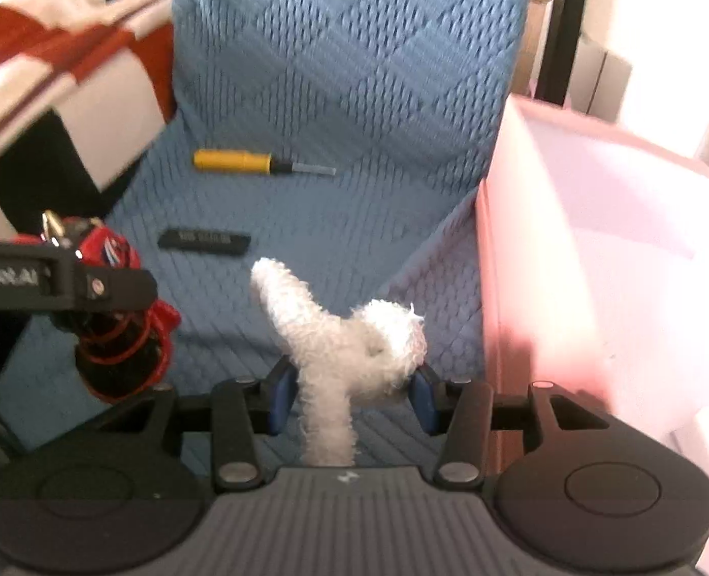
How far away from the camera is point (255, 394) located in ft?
0.315

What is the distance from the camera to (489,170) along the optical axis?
0.304 metres

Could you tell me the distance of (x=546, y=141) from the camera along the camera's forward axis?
261 millimetres

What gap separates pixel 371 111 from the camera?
31.6 centimetres

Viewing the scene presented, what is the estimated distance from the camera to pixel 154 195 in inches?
12.78

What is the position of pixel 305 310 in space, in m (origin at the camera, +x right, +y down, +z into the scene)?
(-0.017, 0.008, 0.131)

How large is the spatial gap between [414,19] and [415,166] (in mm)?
140

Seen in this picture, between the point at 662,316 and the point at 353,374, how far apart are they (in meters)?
0.298

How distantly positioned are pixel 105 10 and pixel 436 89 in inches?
14.57

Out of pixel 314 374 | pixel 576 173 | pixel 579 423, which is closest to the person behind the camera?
pixel 579 423

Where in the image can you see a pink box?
(572, 264)

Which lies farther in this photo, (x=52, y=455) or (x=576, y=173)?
(x=576, y=173)

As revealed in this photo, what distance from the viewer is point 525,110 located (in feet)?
0.820

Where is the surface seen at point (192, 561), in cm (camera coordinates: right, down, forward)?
(-2.1, 3.6, 3.6)

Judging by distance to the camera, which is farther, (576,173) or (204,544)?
(576,173)

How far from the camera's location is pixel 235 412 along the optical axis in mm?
79

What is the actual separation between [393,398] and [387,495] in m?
0.069

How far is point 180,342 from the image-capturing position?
0.232 m
